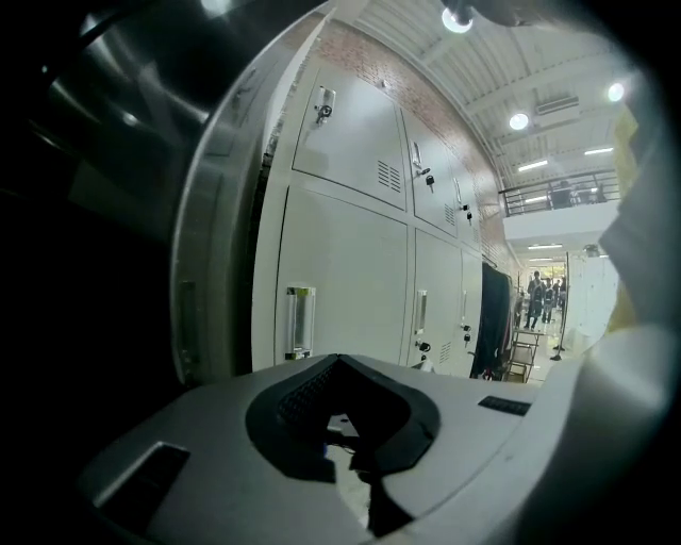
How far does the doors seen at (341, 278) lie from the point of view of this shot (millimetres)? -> 254mm.
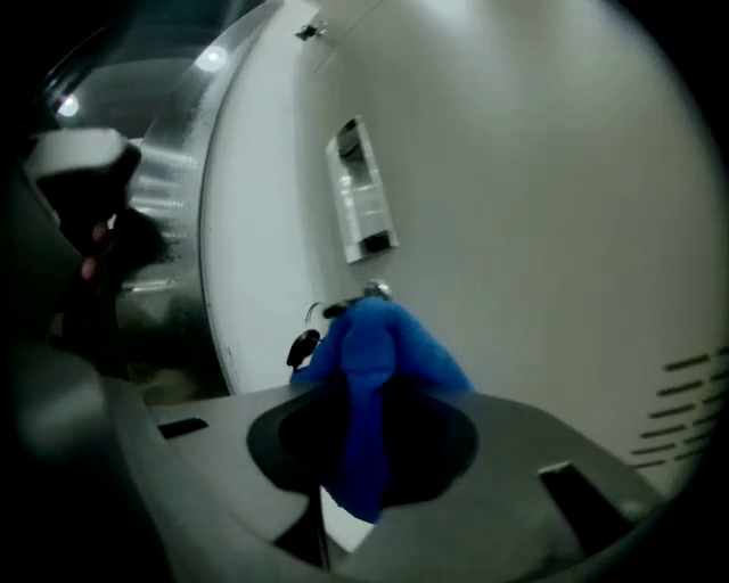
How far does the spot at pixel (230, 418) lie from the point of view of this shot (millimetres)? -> 43mm.
